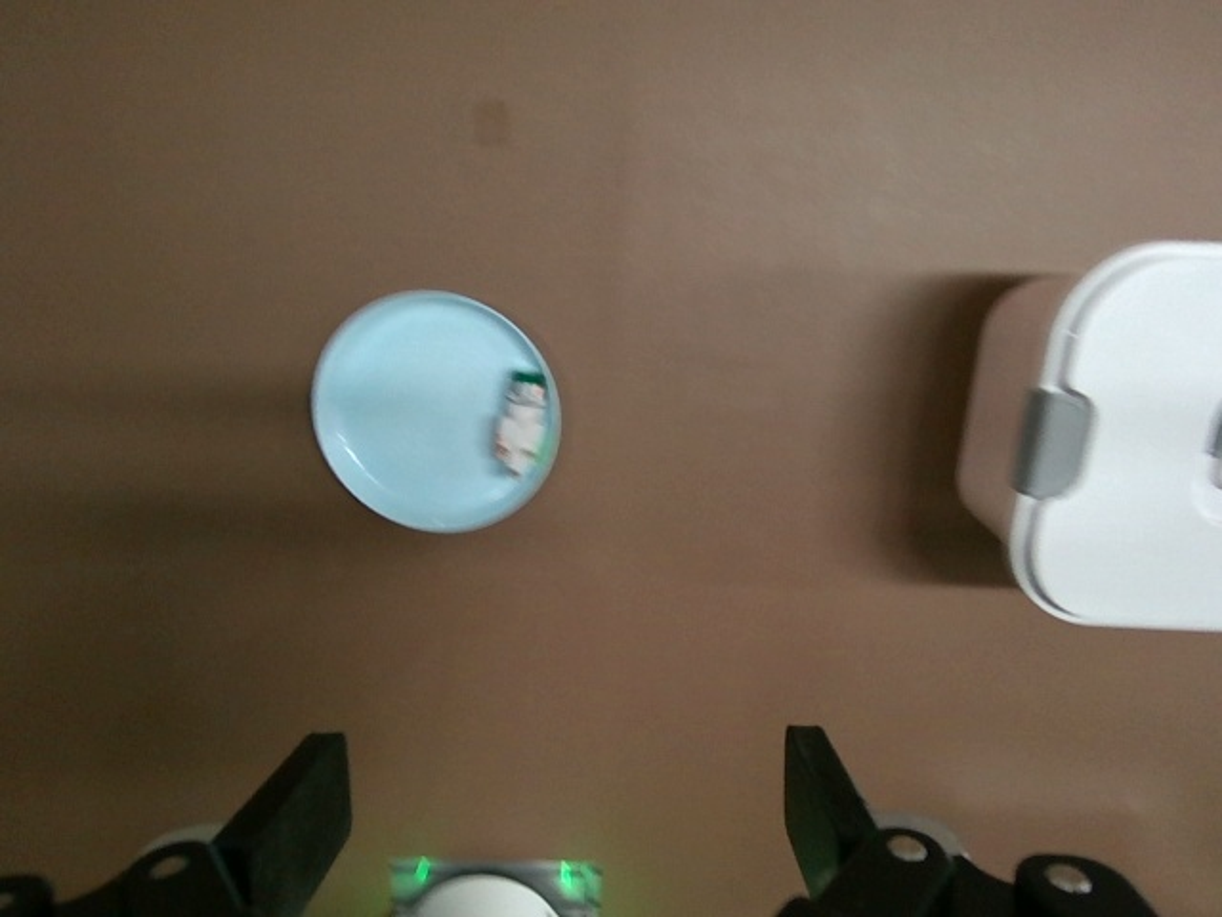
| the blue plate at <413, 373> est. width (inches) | 7.5 |
